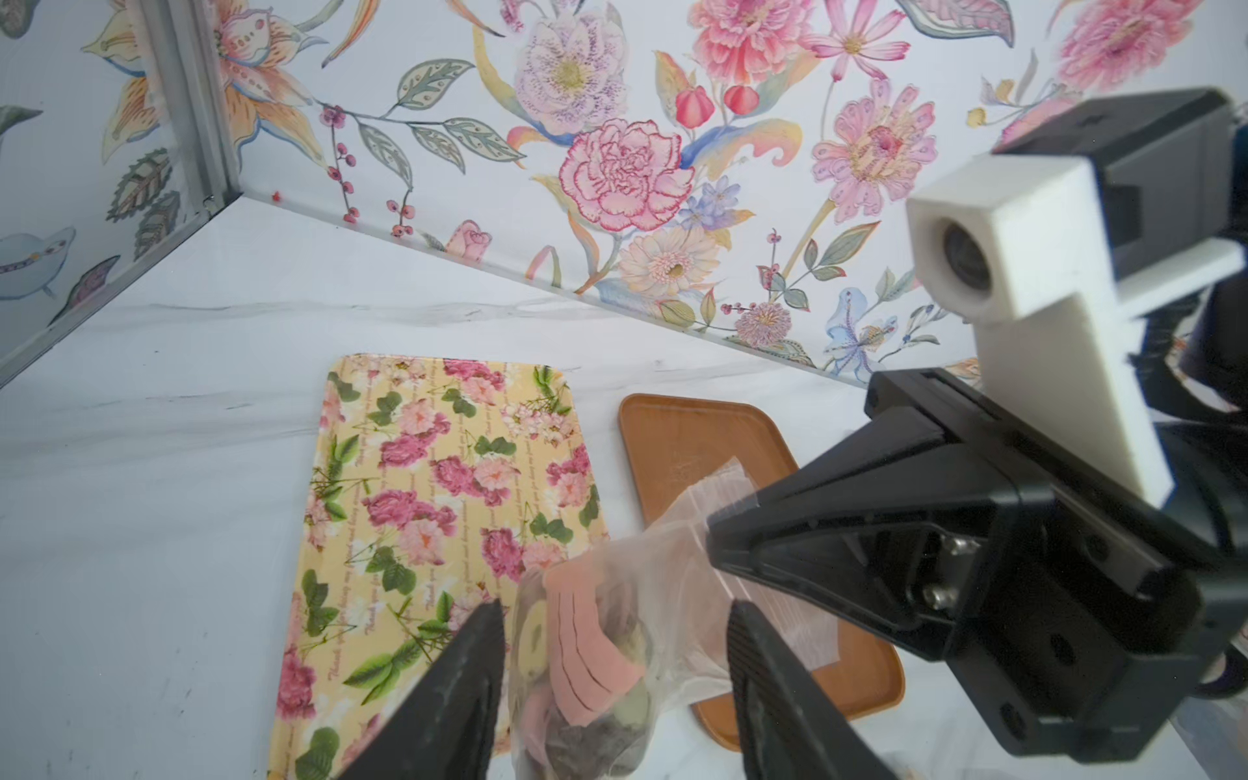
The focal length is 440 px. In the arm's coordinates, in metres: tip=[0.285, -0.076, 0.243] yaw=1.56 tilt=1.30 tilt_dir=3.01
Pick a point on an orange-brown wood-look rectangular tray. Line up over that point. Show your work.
Orange-brown wood-look rectangular tray: at (682, 434)
Going straight down, the gripper lands at: (458, 777)
Gap right in the image ~ 0.173 m
Gap up in the image ~ 0.282 m
Image right, in the arm's axes = (cos(yaw), sin(yaw)) = (cos(1.56), sin(1.56)) = (0.011, 1.000)
Image up, in the arm's axes = (-sin(yaw), cos(yaw)) = (-1.000, 0.011)
Move = gap right * image right + gap up * image up = 0.173 * (0.011, 1.000) + 0.282 * (-1.000, 0.011) = (-0.280, 0.176) m
New position = tip + move = (0.285, -0.076) + (-0.280, 0.176) = (0.005, 0.100) m
Length of the move = sqrt((-0.280)**2 + 0.176**2) = 0.331 m
Already lined up (within 0.02 m)? 0.331 >= 0.02, so no
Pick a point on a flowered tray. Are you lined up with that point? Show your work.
Flowered tray: at (452, 496)
Going straight down, the gripper lands at: (458, 777)
Gap right in the image ~ -0.044 m
Gap up in the image ~ 0.157 m
Image right, in the arm's axes = (cos(yaw), sin(yaw)) = (cos(1.56), sin(1.56)) = (0.011, 1.000)
Image up, in the arm's axes = (-sin(yaw), cos(yaw)) = (-1.000, 0.011)
Move = gap right * image right + gap up * image up = -0.044 * (0.011, 1.000) + 0.157 * (-1.000, 0.011) = (-0.157, -0.042) m
New position = tip + move = (0.285, -0.076) + (-0.157, -0.042) = (0.128, -0.118) m
Length of the move = sqrt((-0.157)**2 + (-0.042)**2) = 0.163 m
Lined up (within 0.02 m)? 0.163 >= 0.02, so no
